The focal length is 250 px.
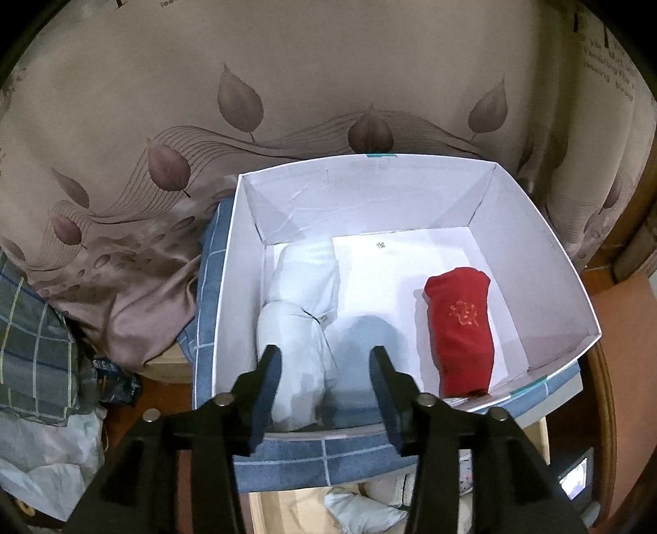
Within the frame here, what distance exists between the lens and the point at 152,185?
0.913ft

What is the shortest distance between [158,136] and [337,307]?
303mm

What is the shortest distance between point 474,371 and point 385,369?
133 mm

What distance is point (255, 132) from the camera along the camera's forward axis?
253mm

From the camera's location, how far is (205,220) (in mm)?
390

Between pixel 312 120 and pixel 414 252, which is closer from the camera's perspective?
pixel 312 120

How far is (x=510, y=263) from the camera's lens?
233mm

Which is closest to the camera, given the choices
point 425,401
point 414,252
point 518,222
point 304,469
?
point 425,401

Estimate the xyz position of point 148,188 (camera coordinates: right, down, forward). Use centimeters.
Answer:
(-25.0, -13.3, 27.6)

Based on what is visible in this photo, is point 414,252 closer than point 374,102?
No

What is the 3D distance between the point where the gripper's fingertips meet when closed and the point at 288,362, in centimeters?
5.9

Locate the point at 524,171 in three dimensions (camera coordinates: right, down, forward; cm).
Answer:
(34.3, -19.0, 30.2)

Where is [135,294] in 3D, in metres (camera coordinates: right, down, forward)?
(-0.440, 0.027, 0.469)

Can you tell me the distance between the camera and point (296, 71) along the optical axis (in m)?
0.18

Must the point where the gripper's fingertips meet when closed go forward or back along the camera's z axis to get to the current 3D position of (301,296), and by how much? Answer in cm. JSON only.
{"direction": "forward", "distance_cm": 7.6}

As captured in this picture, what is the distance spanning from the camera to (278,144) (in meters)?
0.27

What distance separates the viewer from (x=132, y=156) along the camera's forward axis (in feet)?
0.73

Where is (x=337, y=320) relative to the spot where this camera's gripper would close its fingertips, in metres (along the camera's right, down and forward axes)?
(0.013, 0.003, 0.118)

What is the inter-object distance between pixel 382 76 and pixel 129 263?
52.7cm

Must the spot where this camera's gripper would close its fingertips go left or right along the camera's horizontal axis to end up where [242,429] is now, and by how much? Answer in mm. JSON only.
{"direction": "left", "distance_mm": 26}

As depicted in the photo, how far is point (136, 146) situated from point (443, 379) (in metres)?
0.43

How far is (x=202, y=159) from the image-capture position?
0.949 feet

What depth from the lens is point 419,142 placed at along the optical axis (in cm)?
26.1

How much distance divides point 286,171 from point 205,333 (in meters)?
0.19

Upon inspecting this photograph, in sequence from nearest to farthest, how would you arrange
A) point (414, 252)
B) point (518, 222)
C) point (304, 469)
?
1. point (304, 469)
2. point (518, 222)
3. point (414, 252)

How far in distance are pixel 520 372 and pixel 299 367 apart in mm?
233
